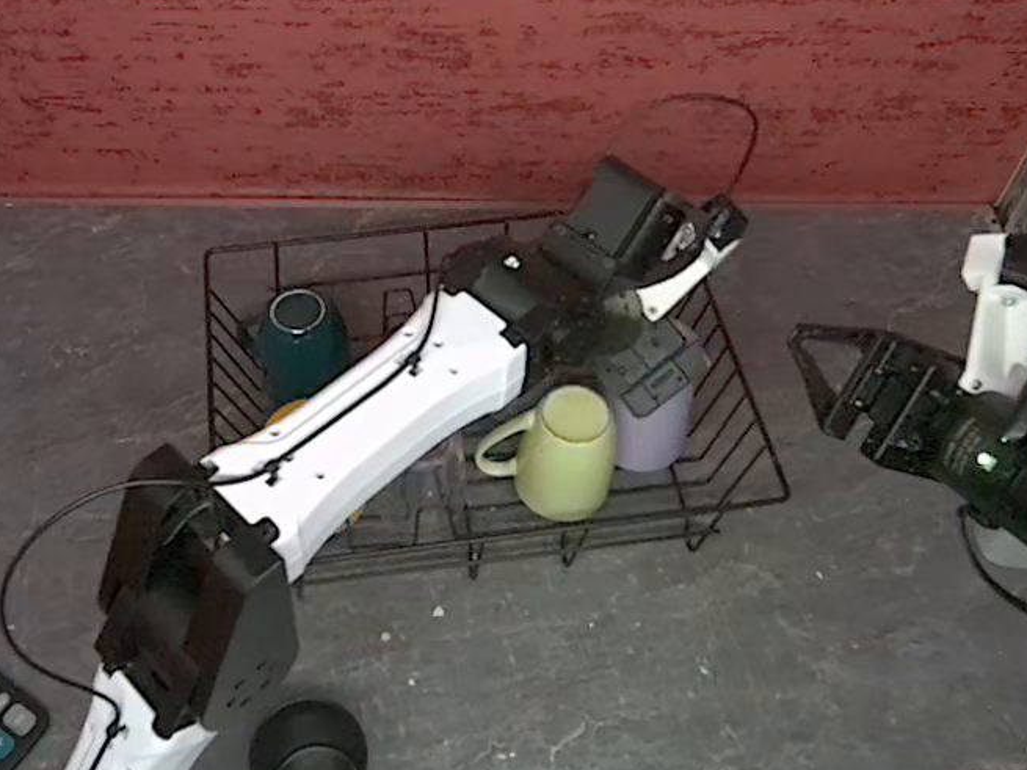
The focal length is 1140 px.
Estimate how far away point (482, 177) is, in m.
1.246
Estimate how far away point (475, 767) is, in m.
0.861
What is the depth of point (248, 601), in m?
0.516
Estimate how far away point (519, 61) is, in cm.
112.4
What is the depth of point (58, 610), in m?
0.938
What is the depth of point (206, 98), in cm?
116.4
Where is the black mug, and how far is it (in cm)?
(309, 758), 85.2 cm
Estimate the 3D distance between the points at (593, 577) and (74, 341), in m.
0.552
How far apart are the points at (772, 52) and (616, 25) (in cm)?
16.1
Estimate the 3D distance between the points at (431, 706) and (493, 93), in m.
0.599
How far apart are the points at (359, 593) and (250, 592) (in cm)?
45.8
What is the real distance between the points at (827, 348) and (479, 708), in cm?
50.9
